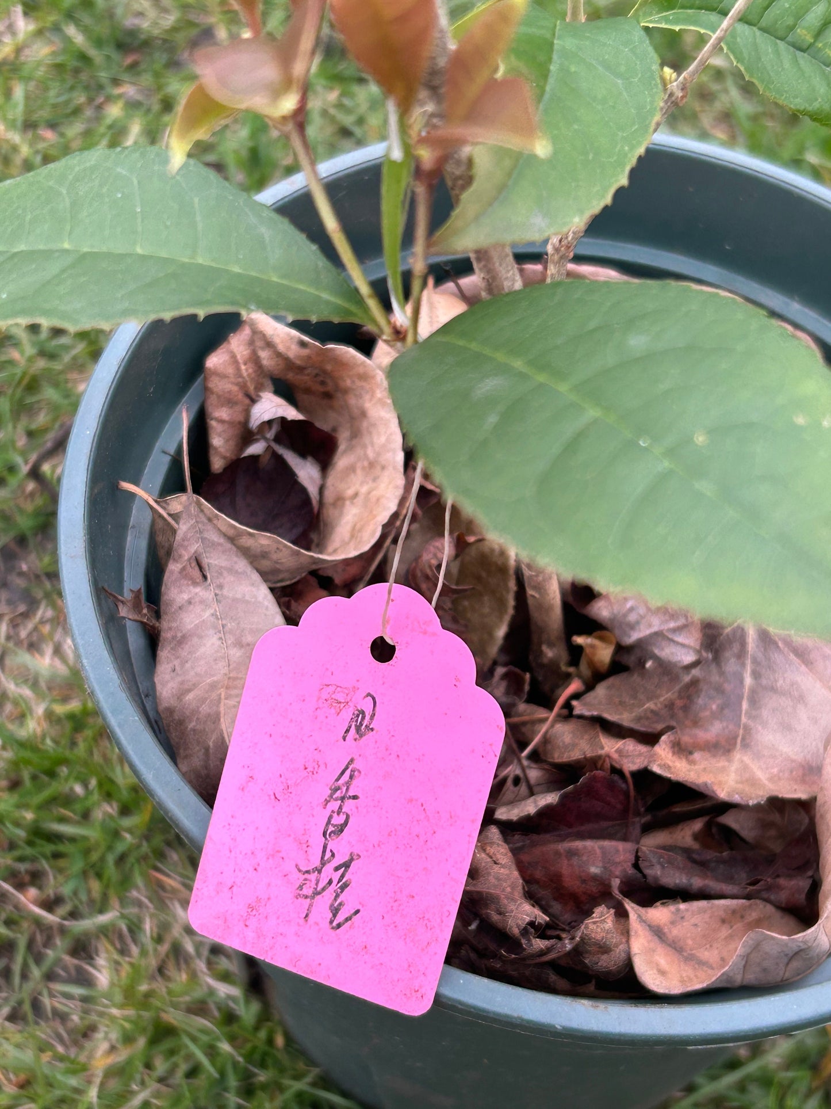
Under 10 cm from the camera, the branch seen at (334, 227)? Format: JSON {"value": false}
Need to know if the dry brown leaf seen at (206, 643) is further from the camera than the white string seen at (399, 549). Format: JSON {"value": true}
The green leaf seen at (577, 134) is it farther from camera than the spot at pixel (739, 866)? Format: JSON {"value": false}
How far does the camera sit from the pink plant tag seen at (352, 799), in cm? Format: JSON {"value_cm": 27.7}
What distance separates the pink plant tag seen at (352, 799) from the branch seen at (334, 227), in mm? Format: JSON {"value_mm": 105}
